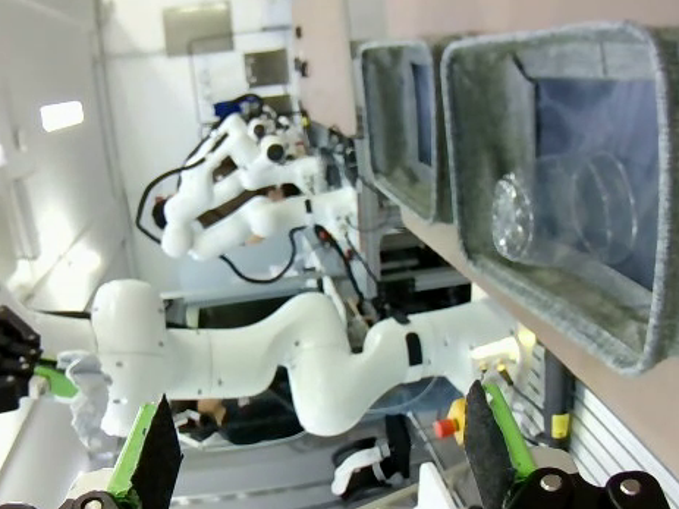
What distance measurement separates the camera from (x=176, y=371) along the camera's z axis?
0.753 m

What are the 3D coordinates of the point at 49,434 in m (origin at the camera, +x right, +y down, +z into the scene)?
(-1.734, 1.095, 2.801)

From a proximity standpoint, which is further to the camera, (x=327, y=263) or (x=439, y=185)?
(x=327, y=263)

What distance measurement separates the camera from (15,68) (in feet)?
9.937

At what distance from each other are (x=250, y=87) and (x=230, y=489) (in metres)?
4.158

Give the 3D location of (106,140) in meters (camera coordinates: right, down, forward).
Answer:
(-2.385, -1.195, 5.130)

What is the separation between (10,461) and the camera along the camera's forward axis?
2.290 metres

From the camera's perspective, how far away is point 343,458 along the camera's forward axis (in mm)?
3323

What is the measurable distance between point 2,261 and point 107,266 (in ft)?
6.867

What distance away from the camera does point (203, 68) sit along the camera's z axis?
5540 mm

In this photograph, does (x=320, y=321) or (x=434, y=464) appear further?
(x=434, y=464)

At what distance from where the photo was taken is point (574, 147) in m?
0.449

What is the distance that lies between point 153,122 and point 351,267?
4.213 m

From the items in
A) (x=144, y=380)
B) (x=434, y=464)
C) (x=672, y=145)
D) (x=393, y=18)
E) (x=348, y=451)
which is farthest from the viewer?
(x=348, y=451)

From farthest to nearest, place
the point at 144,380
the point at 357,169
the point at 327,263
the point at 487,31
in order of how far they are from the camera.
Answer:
the point at 327,263, the point at 357,169, the point at 144,380, the point at 487,31

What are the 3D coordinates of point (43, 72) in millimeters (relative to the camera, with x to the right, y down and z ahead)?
(-2243, -1417, 3543)

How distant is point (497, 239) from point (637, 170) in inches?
4.93

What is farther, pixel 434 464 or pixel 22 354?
pixel 434 464

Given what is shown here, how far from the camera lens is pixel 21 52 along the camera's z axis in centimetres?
312.3

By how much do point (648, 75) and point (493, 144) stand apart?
0.212m

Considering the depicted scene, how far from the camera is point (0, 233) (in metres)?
2.644

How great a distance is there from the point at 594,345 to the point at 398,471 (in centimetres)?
311.8

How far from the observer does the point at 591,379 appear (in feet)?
1.535
